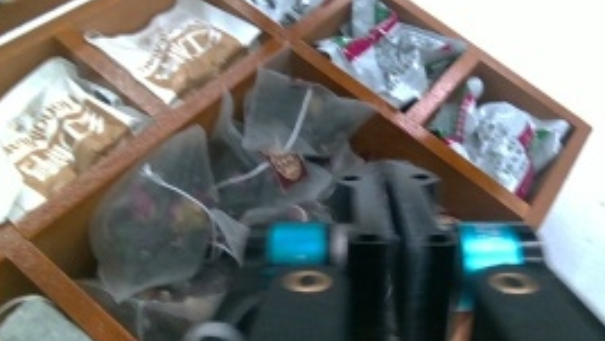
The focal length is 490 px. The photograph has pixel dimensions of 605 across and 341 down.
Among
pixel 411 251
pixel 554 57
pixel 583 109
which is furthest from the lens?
pixel 554 57

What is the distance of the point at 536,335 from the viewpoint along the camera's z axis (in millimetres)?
60

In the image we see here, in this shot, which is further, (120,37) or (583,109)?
(583,109)

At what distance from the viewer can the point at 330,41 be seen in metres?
0.216

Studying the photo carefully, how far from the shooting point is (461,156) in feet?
0.627

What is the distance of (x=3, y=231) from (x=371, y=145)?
13.2cm

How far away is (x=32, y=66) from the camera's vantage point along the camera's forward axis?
190mm

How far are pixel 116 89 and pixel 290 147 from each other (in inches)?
2.62

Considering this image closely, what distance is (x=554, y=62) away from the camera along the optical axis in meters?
0.314

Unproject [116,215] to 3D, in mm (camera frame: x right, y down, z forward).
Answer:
(-59, 15, 161)

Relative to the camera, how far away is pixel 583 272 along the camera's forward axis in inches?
9.11

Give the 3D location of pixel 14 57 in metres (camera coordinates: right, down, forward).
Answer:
(-0.102, -0.040, 0.183)

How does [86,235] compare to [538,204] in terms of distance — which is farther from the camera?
[538,204]

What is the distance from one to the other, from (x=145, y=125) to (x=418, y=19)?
0.134 m

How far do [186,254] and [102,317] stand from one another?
0.030 m

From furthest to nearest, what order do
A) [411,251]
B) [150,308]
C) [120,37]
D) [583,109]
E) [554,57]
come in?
[554,57] → [583,109] → [120,37] → [150,308] → [411,251]

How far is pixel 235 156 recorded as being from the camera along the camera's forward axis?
0.591 feet

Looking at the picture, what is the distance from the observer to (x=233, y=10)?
216 mm

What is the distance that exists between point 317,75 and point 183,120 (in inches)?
2.31

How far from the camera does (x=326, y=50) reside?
8.21 inches

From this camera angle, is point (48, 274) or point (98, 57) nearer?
point (48, 274)

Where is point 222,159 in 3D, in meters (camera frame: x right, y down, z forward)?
(-0.029, -0.004, 0.181)

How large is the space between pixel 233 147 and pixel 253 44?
0.180 ft
